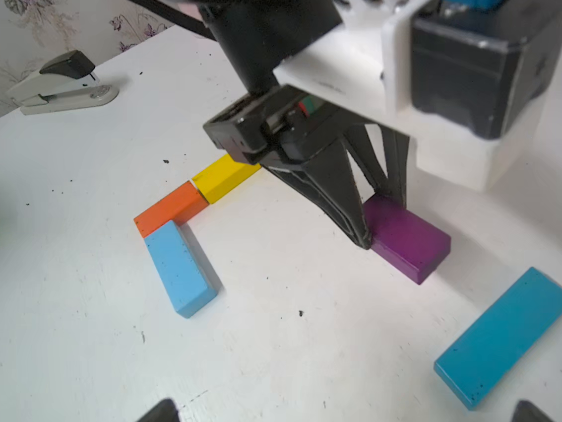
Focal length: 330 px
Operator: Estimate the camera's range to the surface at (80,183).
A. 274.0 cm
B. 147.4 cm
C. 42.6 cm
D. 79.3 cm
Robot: C. 42.6 cm
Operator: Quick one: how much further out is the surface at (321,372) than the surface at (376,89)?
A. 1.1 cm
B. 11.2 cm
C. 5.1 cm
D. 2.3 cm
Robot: B. 11.2 cm
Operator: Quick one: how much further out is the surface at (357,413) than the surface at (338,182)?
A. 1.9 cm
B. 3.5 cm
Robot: B. 3.5 cm
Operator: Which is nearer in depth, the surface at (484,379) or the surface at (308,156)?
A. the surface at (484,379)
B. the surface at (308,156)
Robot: B. the surface at (308,156)
